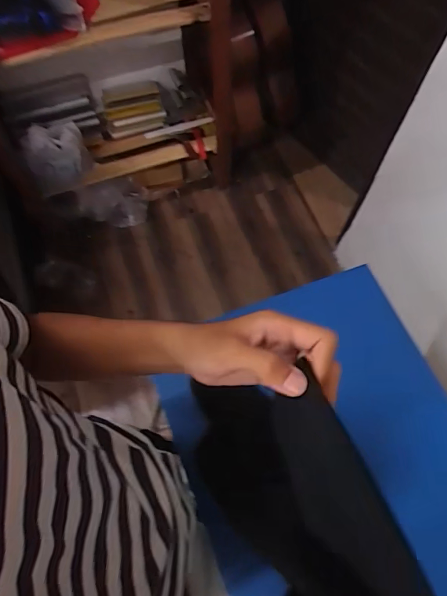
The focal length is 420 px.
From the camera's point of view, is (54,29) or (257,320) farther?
(54,29)

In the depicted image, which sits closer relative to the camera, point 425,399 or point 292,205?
point 425,399

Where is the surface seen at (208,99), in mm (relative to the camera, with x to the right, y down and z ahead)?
(-60, -798, 1693)

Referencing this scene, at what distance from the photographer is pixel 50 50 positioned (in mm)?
1162

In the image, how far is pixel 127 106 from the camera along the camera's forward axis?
163.7 cm

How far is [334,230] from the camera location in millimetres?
2015

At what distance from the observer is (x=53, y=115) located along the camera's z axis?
156.7 centimetres

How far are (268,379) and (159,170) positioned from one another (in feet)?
5.79

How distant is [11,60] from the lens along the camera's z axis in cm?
115.2

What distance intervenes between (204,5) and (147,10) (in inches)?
6.52

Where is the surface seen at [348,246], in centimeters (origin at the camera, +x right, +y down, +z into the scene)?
(48.8, -20.4, 164.7)

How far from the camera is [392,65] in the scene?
1.56 m

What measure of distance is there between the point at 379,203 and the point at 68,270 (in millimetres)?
1254

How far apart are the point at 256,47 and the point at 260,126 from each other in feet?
1.16

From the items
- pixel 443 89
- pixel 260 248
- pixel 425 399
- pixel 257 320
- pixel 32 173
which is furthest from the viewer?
pixel 260 248

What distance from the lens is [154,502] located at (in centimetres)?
46.5

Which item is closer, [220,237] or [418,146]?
[418,146]

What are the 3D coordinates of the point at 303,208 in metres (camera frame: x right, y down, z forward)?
(0.386, -0.428, 2.018)

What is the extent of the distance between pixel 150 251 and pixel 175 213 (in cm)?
20.6

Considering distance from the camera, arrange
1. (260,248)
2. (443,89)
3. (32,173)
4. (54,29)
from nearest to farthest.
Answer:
(443,89), (54,29), (32,173), (260,248)

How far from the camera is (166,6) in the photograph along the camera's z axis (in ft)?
3.98

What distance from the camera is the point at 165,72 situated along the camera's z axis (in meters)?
1.65

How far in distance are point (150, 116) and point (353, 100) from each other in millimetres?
810
